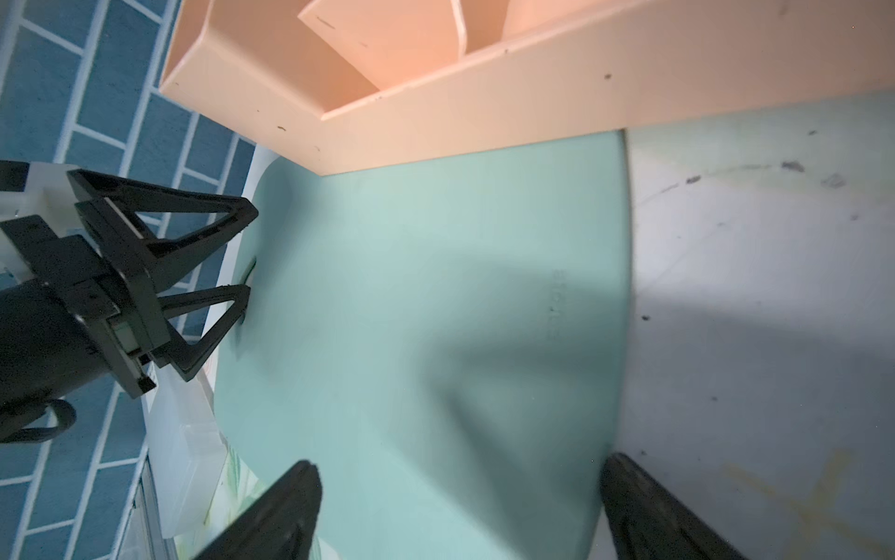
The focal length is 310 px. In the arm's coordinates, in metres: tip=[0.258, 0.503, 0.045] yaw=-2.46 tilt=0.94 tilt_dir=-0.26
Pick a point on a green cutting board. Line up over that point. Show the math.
Green cutting board: pixel (424, 354)
Spot straight below the gripper: (487, 448)
Offset right in the picture ≈ -0.031 m
Offset up in the picture ≈ 0.032 m
Picture right, in the arm's axes = (cos(yaw), sin(yaw)) = (cos(-2.46), sin(-2.46)) = (-0.777, -0.630)
Picture up, in the arm's axes = (-sin(yaw), cos(yaw)) = (0.630, -0.777)
Move = offset right × picture right + offset up × picture up = -0.031 × (-0.777, -0.630) + 0.032 × (0.630, -0.777) = (0.044, -0.005) m
Target = tip + move = (0.258, 0.503) + (0.044, -0.005) = (0.302, 0.498) m
Distance to move = √(0.044² + (-0.005)²) = 0.044 m
Already lined up (within 0.02 m)? 0.044 ≥ 0.02, so no
